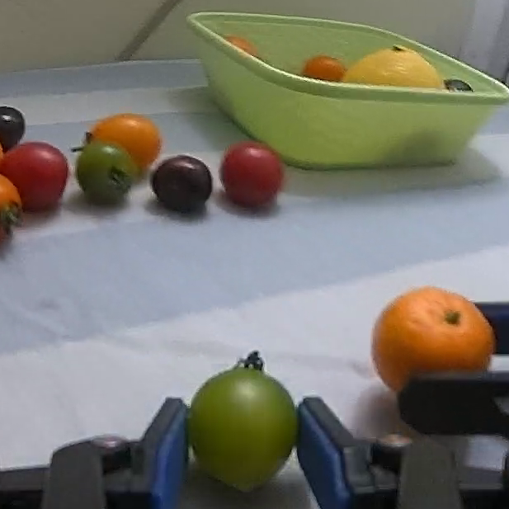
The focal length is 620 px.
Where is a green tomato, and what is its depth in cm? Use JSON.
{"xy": [242, 430], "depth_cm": 13.8}
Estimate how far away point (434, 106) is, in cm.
31.3
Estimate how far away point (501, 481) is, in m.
0.091
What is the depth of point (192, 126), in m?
0.353
